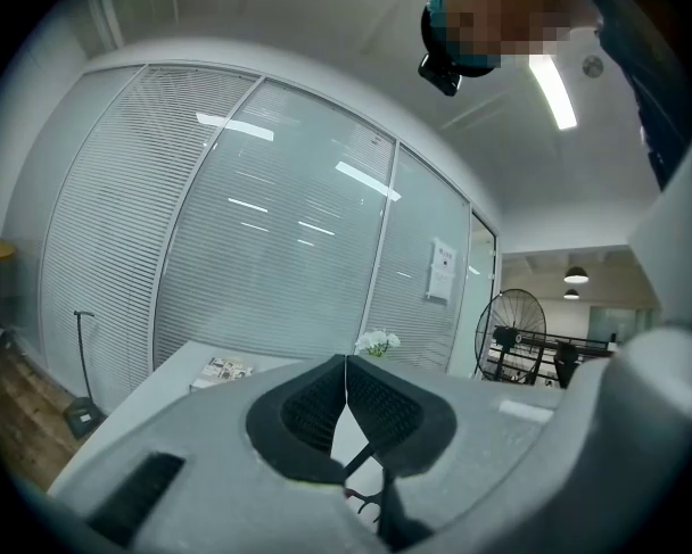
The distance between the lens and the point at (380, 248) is 1033 millimeters.
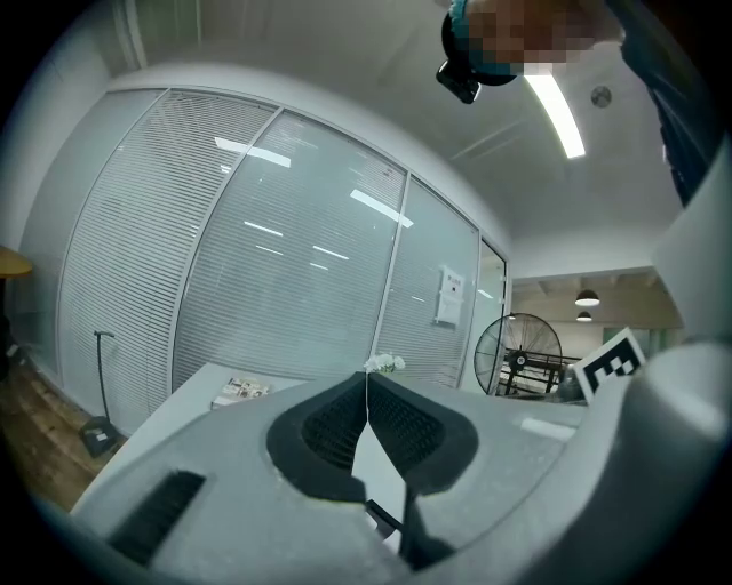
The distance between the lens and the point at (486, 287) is 1800 millimeters.
